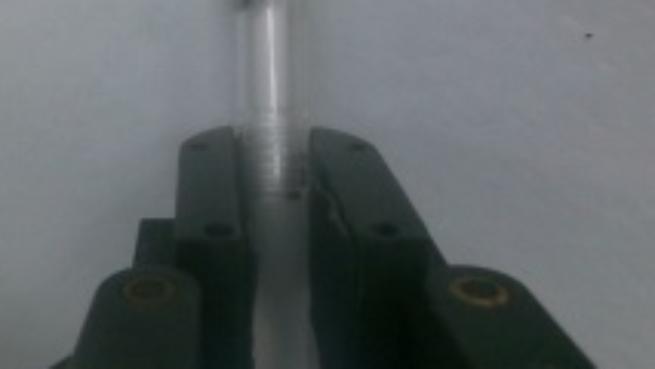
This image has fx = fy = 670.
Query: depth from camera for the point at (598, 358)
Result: Maybe 122mm.
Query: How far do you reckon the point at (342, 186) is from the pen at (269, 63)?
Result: It's about 25mm.
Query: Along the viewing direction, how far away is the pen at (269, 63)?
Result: The camera is 98mm from the pen at (269, 63).
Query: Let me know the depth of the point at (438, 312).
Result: It's roughly 68mm from the lens.
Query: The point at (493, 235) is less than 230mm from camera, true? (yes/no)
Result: Yes
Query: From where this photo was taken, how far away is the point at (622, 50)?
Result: 121mm from the camera.
